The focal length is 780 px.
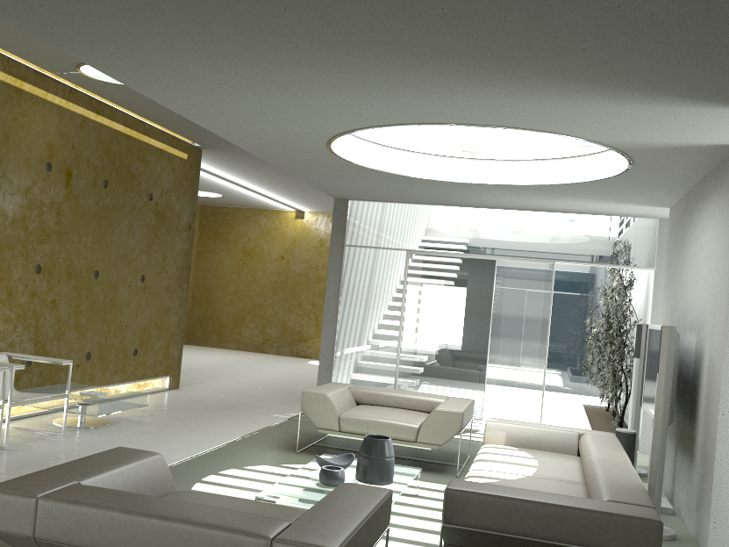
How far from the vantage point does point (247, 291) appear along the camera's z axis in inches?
701

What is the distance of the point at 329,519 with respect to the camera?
3074mm

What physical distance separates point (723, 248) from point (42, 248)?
5978 mm

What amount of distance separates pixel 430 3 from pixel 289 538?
7.17ft

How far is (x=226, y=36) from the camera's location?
3.88m

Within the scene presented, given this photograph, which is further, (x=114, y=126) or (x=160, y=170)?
(x=160, y=170)

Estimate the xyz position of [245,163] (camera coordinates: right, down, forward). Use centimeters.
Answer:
(-179, -164, 1160)

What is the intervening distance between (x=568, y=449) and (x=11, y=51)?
5.70 meters

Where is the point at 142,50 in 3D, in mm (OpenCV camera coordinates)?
(-1216, -1220, 4237)

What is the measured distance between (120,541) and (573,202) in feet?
21.7

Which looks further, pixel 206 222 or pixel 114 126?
pixel 206 222

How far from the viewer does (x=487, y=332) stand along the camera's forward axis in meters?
9.39

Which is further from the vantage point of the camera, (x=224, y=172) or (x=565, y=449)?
(x=224, y=172)

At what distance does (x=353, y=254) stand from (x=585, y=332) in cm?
692

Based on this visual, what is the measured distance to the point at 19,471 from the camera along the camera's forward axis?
18.0 feet

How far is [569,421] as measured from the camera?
11024 mm

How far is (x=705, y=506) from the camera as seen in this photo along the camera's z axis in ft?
17.3

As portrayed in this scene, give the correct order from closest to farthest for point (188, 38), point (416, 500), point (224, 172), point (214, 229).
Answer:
point (188, 38)
point (416, 500)
point (224, 172)
point (214, 229)

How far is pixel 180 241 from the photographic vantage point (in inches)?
405

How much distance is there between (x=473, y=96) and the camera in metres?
4.58

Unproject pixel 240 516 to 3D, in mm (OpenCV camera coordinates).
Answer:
(-476, 935, 2976)

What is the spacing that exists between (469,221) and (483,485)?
5888mm

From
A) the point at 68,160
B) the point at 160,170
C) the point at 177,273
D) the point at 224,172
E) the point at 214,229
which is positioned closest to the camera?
the point at 68,160
